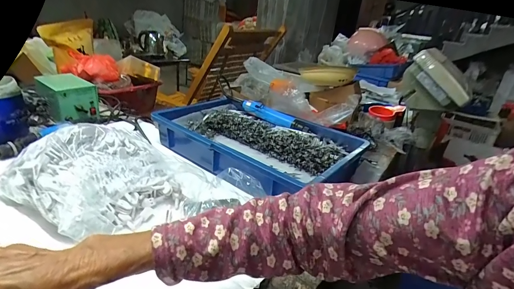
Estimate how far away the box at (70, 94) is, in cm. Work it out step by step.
Opposite edges: (35, 90), (97, 90)
Physical span ≈ 17.0 cm
Span in the image = 97 − 35 = 62 px
Focal length ≈ 290 px
Distance from the camera = focal length × physical span / span in the image = 290 × 17.0 / 62 = 79.5 cm
